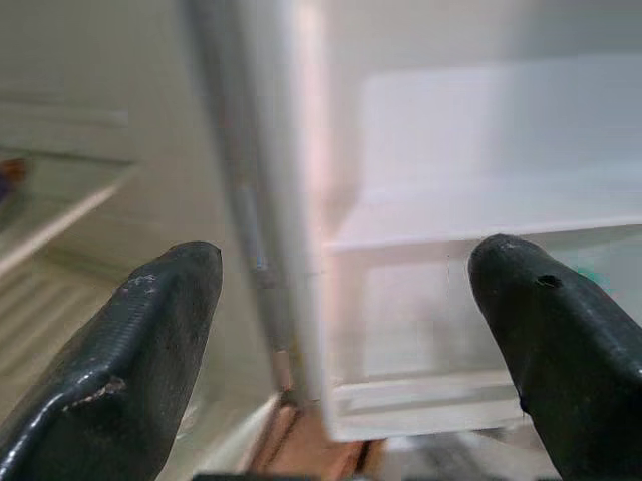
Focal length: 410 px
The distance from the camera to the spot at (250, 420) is 24.5 in.
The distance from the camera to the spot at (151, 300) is 2.6 in.
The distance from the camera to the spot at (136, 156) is 16.6 in.
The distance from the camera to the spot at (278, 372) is 24.2 in.
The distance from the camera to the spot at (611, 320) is 2.5 in.
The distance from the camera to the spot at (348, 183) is 15.1 in.
